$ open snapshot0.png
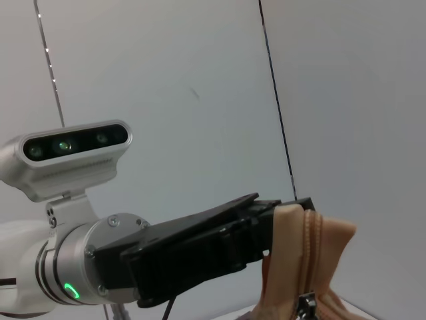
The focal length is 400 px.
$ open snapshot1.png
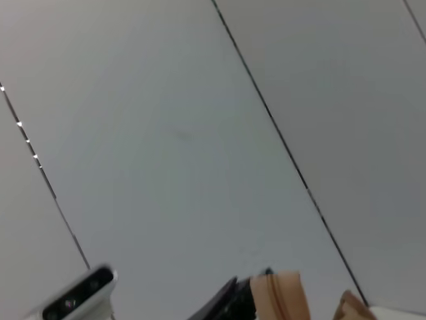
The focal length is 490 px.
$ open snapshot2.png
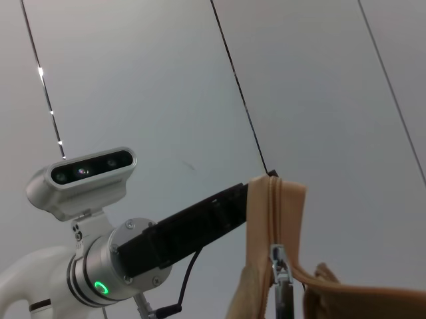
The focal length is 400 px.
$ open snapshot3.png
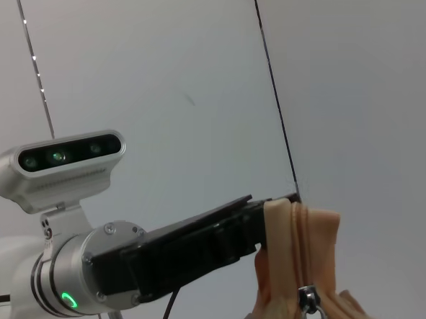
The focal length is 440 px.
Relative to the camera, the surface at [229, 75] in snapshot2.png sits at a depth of 917mm.
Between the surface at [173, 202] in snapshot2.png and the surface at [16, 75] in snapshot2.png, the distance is 387mm.
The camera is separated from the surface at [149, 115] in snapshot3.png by 761mm.
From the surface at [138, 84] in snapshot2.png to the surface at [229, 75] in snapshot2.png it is 207mm.
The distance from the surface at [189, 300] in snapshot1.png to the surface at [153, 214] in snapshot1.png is 154mm.
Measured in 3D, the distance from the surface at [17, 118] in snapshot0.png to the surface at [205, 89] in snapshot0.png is 327mm.
